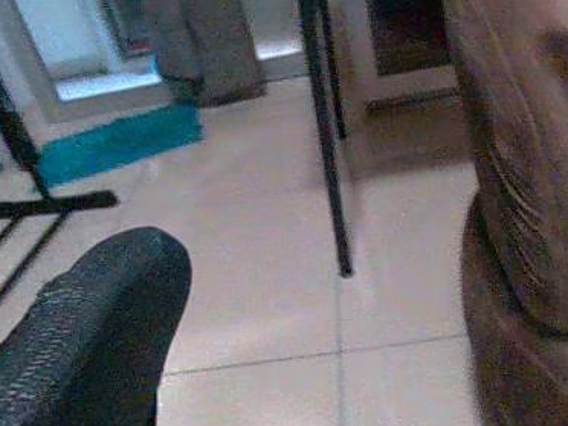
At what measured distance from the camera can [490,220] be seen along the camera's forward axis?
0.553 metres

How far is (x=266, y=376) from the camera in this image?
3.407 ft

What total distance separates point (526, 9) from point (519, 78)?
5.9cm

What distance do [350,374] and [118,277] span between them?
38.01 inches

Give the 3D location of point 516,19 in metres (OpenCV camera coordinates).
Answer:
(0.178, -0.148, 0.462)

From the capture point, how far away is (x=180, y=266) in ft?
0.313

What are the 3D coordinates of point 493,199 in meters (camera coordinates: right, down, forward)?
(0.182, -0.012, 0.525)

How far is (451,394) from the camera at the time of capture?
92.5 cm

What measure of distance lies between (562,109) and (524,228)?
0.101 metres

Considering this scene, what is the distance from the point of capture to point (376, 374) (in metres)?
0.988

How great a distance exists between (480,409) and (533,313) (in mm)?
398

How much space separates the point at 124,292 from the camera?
76 mm

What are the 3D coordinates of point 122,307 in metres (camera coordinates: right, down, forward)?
(-0.019, 0.011, 0.076)

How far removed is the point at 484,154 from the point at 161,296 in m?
0.468

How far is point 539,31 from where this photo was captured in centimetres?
45.1

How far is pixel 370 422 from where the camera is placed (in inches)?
36.20

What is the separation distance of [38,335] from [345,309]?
3.531 feet

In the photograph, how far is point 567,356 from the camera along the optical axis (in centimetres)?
52.0
